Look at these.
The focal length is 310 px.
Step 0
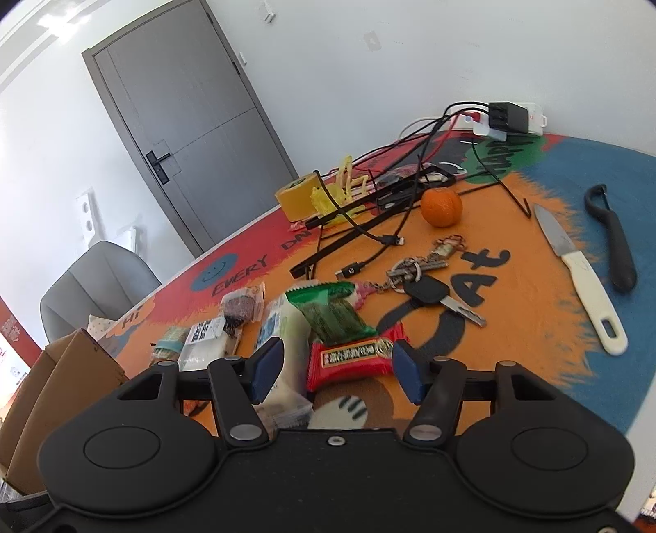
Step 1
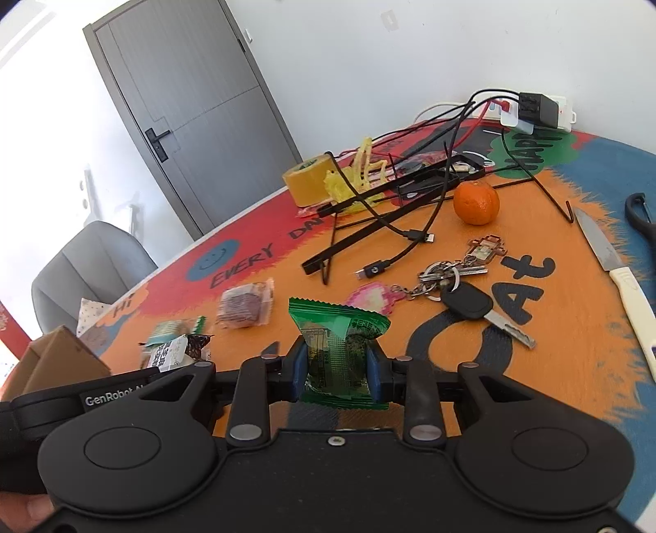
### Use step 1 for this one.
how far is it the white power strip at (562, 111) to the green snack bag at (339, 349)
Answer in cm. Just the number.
44.5

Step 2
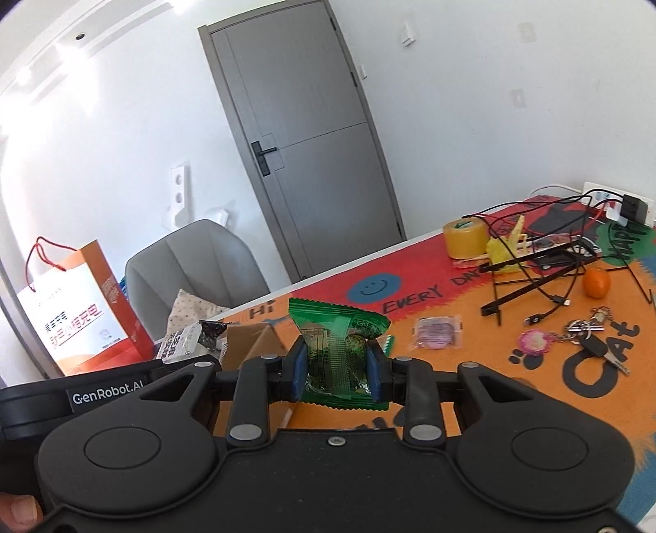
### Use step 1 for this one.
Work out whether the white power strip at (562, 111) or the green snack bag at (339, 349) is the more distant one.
white power strip

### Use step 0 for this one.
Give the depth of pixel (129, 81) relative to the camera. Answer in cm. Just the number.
125.3

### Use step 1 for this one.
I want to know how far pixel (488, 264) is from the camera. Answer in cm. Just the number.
20.6

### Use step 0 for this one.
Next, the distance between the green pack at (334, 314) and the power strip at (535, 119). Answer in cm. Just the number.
42.0

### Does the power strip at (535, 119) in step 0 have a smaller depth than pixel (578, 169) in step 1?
Nope.

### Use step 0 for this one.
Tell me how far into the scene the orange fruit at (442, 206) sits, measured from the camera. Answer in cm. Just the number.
26.8

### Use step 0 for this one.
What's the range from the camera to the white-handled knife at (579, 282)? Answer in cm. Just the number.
15.8

